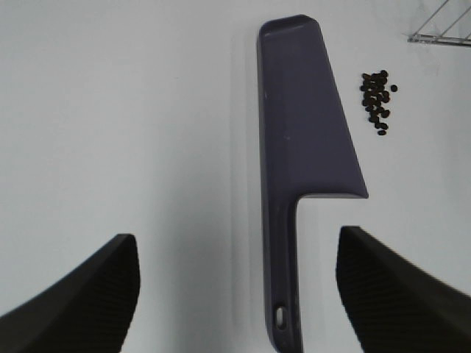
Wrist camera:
[request] how far is the dustpan at 305,125 in front of gripper along the direction its pointing
Round it. Answer in a sentence.
[reply] Only counting the approach direction, the dustpan at 305,125 is forward of the fingertip plane by 11 in.
[request] left/right distance from the fingertips to the dustpan at 305,125
Round it. Answer in a sentence.
[reply] Measured sideways from the fingers, the position of the dustpan at 305,125 is 3 in right.
